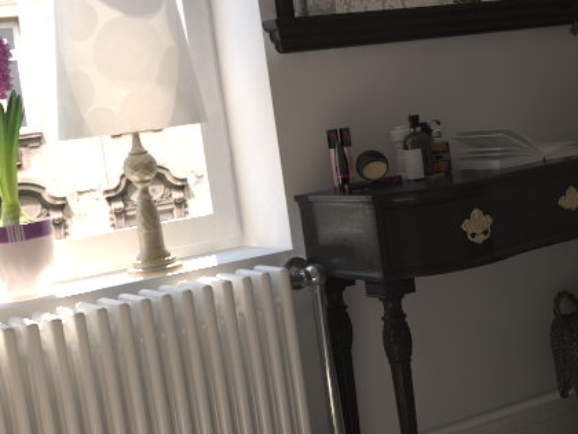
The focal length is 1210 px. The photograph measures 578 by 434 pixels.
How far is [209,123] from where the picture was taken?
3112 mm

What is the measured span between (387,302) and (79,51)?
87 centimetres

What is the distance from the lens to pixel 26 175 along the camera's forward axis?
291 centimetres

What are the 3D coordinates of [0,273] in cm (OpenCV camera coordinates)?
(-61, 12, 269)

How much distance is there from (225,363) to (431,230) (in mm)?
549

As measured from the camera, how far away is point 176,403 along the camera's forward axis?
104 inches

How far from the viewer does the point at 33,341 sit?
2495 mm

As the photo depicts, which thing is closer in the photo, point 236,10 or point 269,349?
point 269,349

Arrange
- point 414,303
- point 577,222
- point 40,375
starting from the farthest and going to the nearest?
point 414,303
point 577,222
point 40,375

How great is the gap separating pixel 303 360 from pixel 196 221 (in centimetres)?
45

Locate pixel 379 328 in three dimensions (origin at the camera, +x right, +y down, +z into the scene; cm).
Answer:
(23, 28, 307)

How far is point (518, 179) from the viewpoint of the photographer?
2794 millimetres

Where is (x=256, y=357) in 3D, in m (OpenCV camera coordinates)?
(-0.07, 0.31, 2.73)

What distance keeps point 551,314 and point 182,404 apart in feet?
3.91

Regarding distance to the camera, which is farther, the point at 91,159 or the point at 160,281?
the point at 91,159

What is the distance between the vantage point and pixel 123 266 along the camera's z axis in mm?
3035

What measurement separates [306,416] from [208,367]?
259 millimetres

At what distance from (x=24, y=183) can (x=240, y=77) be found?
576 millimetres

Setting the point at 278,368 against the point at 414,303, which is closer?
the point at 278,368

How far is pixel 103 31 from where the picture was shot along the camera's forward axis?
2.69 metres

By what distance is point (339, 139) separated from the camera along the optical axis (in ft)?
9.88

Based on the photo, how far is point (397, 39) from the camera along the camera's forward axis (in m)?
3.06

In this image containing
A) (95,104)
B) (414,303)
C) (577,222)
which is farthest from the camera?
(414,303)
